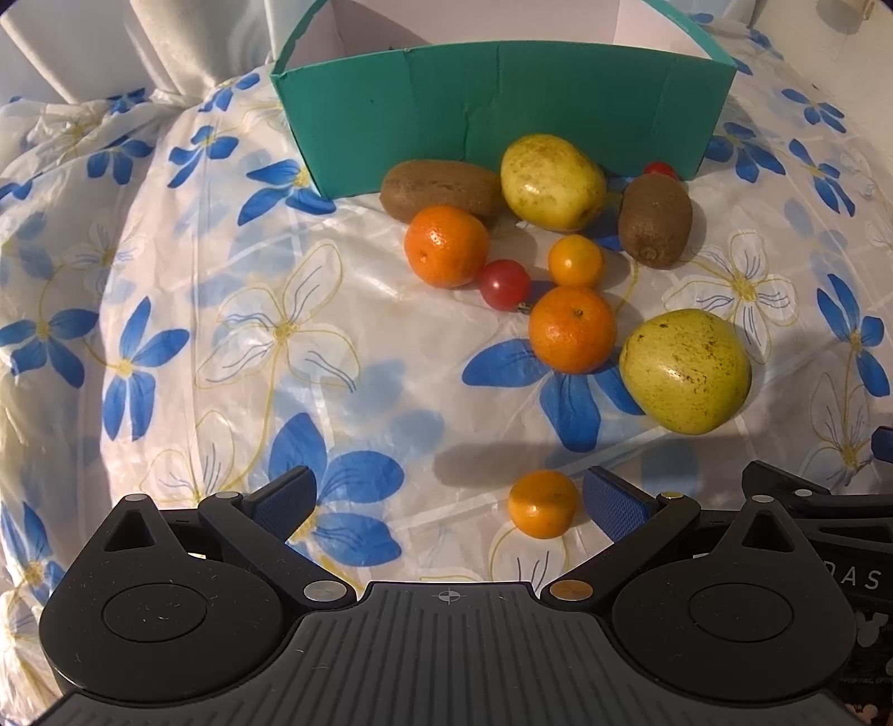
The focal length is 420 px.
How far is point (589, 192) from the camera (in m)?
0.199
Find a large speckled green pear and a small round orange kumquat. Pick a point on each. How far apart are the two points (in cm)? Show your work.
Large speckled green pear: at (685, 372), depth: about 15.5 cm
Small round orange kumquat: at (542, 504), depth: about 16.6 cm
Difference across the image: about 8.1 cm
Depth difference = 16.6 - 15.5 = 1.1 cm
Straight-line distance = sqrt(difference across the image^2 + depth difference^2) = sqrt(8.1^2 + 1.1^2) = 8.2 cm
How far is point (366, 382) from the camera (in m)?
0.217
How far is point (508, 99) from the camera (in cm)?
20.1
